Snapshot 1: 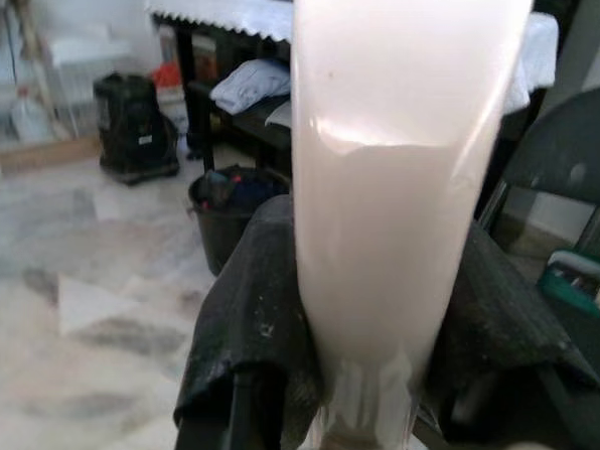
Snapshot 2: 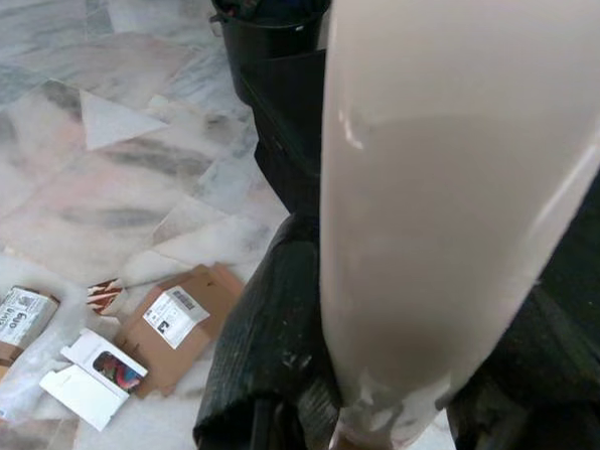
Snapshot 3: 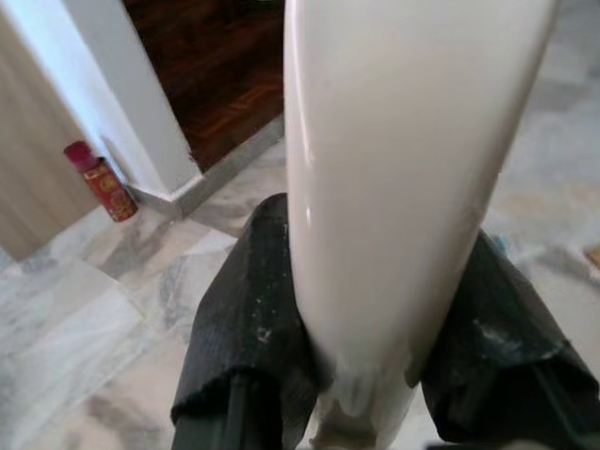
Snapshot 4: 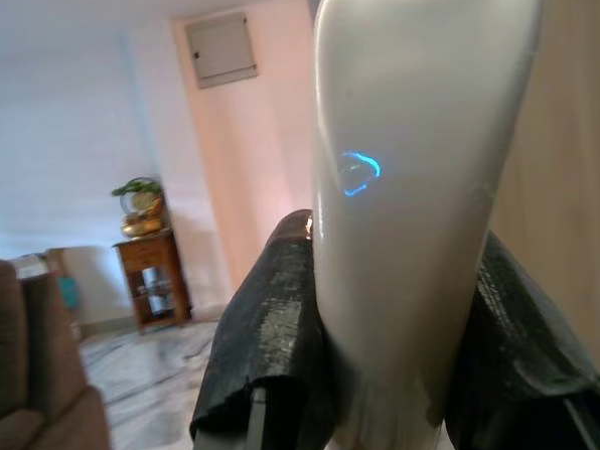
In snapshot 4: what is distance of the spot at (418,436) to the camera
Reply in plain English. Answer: 6.9 cm or so.
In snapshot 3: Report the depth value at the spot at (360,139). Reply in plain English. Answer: It's 7.1 cm away.
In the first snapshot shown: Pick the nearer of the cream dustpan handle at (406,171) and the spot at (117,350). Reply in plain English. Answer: The cream dustpan handle at (406,171) is closer to the camera.
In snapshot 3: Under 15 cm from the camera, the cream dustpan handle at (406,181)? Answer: yes
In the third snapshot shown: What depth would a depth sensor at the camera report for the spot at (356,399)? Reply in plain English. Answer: I'd say 6.6 cm.
